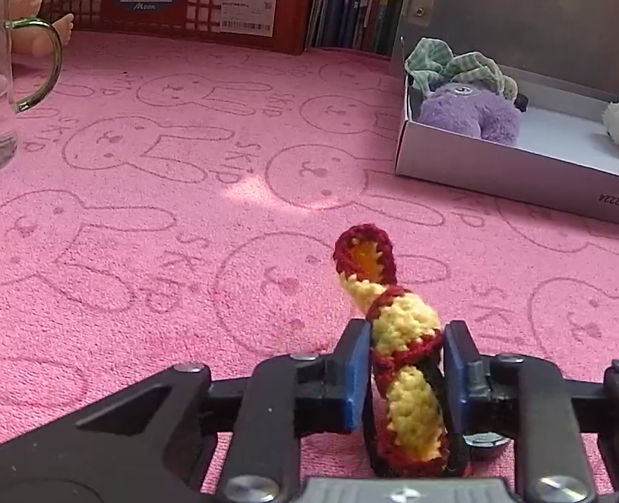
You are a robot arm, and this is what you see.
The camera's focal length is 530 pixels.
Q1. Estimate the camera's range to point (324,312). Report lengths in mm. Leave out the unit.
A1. 217

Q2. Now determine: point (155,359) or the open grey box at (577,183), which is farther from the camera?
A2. open grey box at (577,183)

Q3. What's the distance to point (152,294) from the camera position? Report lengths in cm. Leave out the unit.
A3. 21.3

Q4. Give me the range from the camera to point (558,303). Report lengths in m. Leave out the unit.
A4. 0.233

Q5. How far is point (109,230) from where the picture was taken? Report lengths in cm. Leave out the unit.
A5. 24.4

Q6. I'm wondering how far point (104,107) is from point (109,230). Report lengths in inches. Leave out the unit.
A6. 6.2

